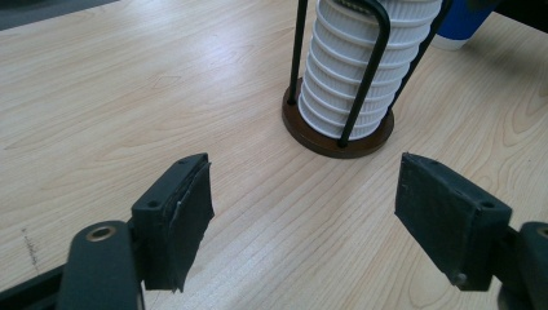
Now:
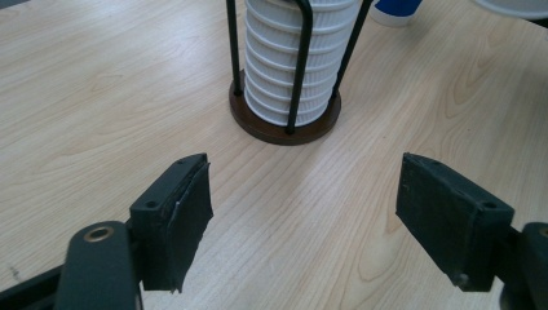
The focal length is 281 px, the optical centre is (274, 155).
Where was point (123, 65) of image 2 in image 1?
[182, 67]
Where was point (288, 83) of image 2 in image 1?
[350, 96]
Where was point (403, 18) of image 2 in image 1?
[459, 42]
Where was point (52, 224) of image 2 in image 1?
[110, 210]
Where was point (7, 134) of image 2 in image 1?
[77, 122]
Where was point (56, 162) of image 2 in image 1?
[117, 152]
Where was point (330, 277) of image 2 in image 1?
[378, 297]
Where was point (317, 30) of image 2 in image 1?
[389, 45]
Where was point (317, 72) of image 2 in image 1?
[380, 88]
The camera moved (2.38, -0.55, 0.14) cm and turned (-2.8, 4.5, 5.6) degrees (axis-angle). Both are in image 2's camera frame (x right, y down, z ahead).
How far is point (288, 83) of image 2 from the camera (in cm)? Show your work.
In image 1: (350, 96)
Lens distortion: small
With the camera's turn undone = (350, 96) rotated by (2.8, -4.5, -5.6) degrees = (321, 77)
Disparity in x = 321 - 288 = 33 px
Pixels from centre = 321 - 274 = 47 px
Depth = (focal length * move right - pixels from centre * move ahead) / disparity = (281 * 2.38 - 47 * 0.14) / 33 = (668.78 - 6.58) / 33 = 662.2 / 33 = 20.1 cm
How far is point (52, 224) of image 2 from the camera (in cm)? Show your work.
In image 1: (110, 210)
Lens distortion: small
With the camera's turn undone = (110, 210) rotated by (2.8, -4.5, -5.6) degrees = (87, 216)
Disparity in x = 87 - 52 = 35 px
Pixels from centre = 87 - 274 = -187 px
Depth = (focal length * move right - pixels from centre * move ahead) / disparity = (281 * 2.38 - (-187) * 0.14) / 35 = (668.78 - (-26.18)) / 35 = 694.96 / 35 = 19.9 cm
